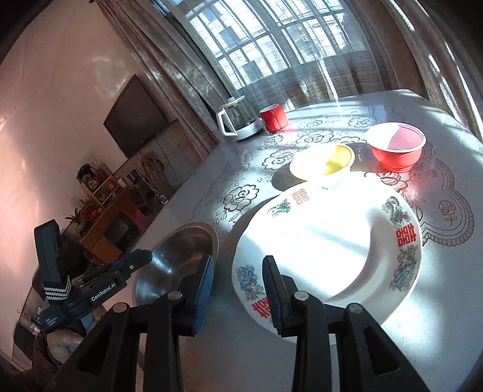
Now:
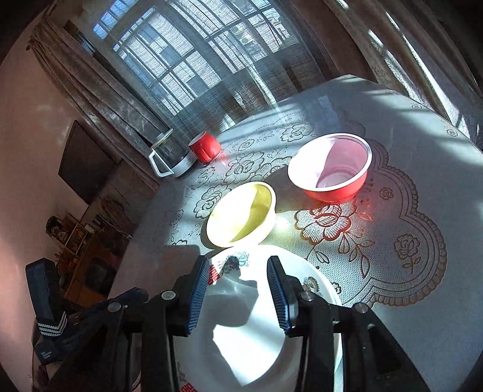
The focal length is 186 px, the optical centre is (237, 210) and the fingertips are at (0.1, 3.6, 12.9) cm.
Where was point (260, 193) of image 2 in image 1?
[337, 152]
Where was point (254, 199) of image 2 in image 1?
[330, 157]
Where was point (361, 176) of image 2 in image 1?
[419, 149]
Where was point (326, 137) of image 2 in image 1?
[392, 123]
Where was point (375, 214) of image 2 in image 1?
[424, 184]
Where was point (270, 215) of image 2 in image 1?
[344, 170]
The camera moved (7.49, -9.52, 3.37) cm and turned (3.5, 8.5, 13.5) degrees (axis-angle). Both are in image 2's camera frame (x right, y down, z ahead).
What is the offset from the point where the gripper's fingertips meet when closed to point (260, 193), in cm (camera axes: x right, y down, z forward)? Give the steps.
Match in image 1: (337, 152)
Lens distortion: too large to triangulate
Depth ≈ 28.9 cm
Right of the camera = (x - centre x) * depth / focal length = (260 - 237) * 28.9 / 186 = 3.6 cm
Down from the camera = (y - centre y) * depth / focal length = (193 - 210) * 28.9 / 186 = -2.6 cm
From the fingertips = (right, down, depth) - fingertips = (3.6, -2.6, 28.9) - (0.1, 3.6, 12.9) = (3.5, -6.2, 16.0) cm
Between the fingers? no
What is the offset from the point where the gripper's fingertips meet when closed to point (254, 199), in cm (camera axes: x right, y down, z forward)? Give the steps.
Match in image 1: (330, 157)
Lens distortion: too large to triangulate
Depth ≈ 30.6 cm
Right of the camera = (x - centre x) * depth / focal length = (254 - 237) * 30.6 / 186 = 2.8 cm
Down from the camera = (y - centre y) * depth / focal length = (199 - 210) * 30.6 / 186 = -1.8 cm
From the fingertips = (right, down, depth) - fingertips = (2.8, -1.8, 30.6) - (0.1, 3.6, 12.9) = (2.7, -5.4, 17.7) cm
Between the fingers? no
